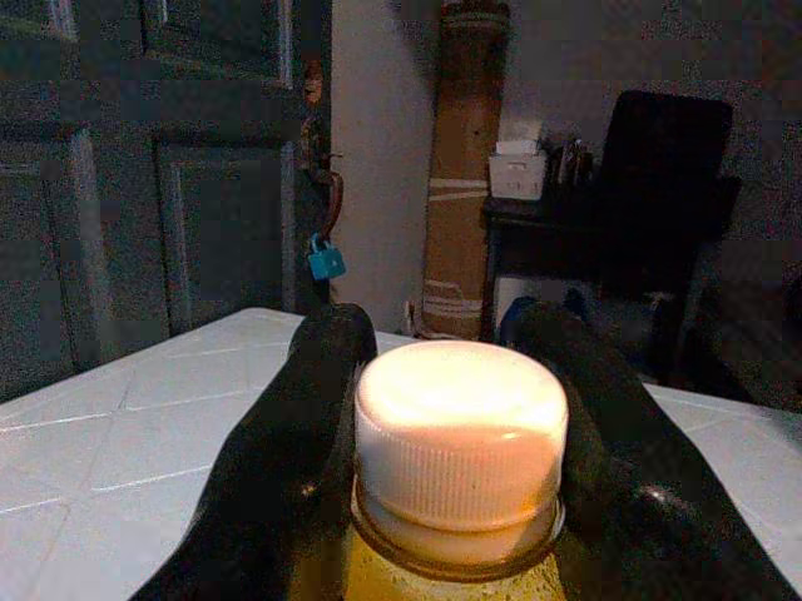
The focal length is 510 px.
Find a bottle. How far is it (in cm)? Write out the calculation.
Position in the image: (458, 512)
Opposite edges: (356, 470), (561, 473)
Span in the image = sqrt((561 - 356)^2 + (473 - 470)^2) = 205 px
True span: about 2.6 cm
Distance = focal length * true span / span in the image = 510 * 2.6 / 205 = 6.5 cm
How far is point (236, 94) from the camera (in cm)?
65.5
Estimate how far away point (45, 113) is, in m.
0.439
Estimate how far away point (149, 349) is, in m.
0.552
